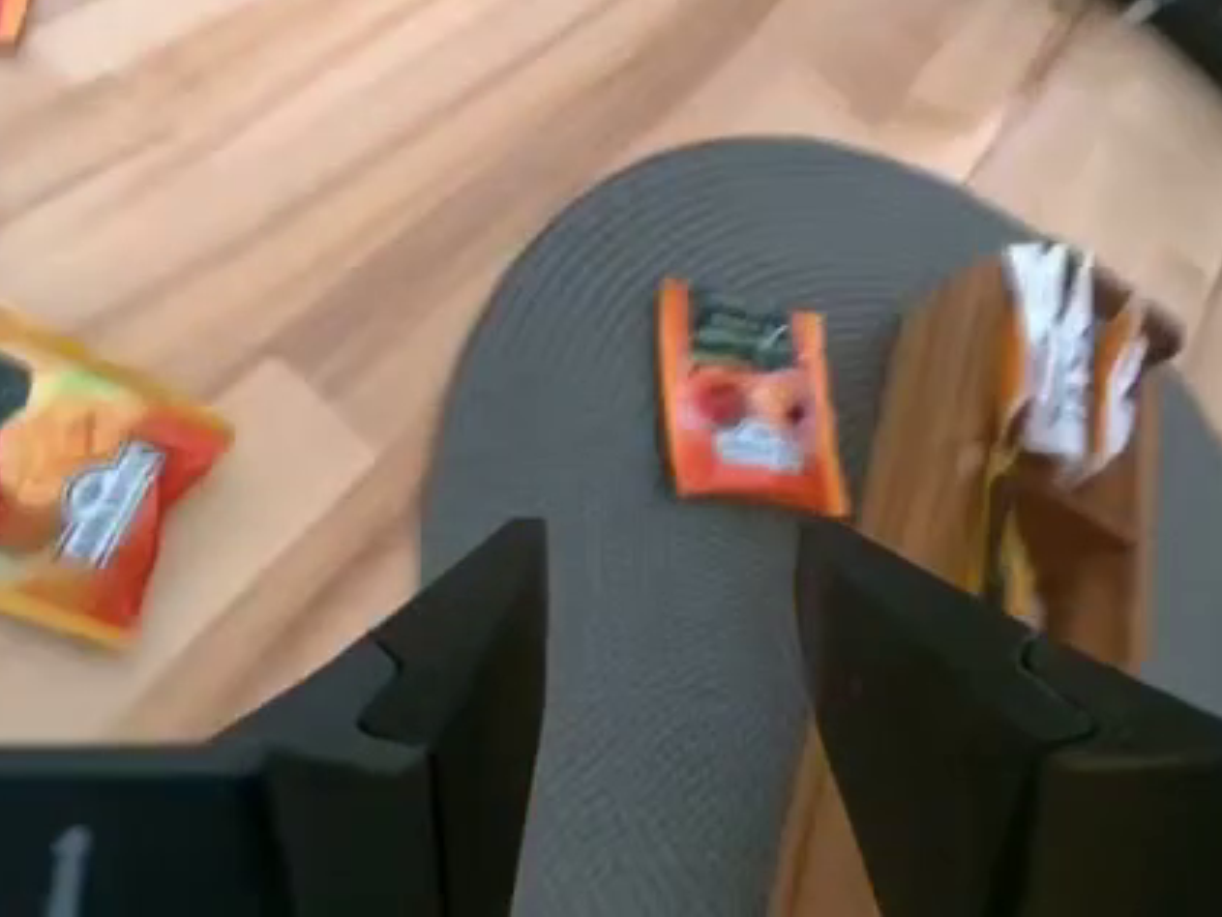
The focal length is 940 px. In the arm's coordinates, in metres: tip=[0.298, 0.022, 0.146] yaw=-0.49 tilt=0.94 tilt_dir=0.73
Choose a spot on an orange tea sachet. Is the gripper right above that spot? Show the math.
Orange tea sachet: at (747, 413)
Going straight down, the gripper lands at: (375, 760)
Offset right in the picture ~ 0.107 m
Offset up in the picture ~ 0.112 m
Picture right, in the arm's axes = (cos(yaw), sin(yaw)) = (cos(-0.49), sin(-0.49)) = (0.882, -0.471)
Picture up, in the arm's axes = (-sin(yaw), cos(yaw)) = (0.471, 0.882)
Move = offset right * picture right + offset up * picture up = 0.107 * (0.882, -0.471) + 0.112 * (0.471, 0.882) = (0.147, 0.048) m
New position = tip + move = (0.298, 0.022) + (0.147, 0.048) = (0.445, 0.070) m
Length of the move = sqrt(0.147**2 + 0.048**2) = 0.155 m
Lined up (within 0.02 m)? 0.155 >= 0.02, so no
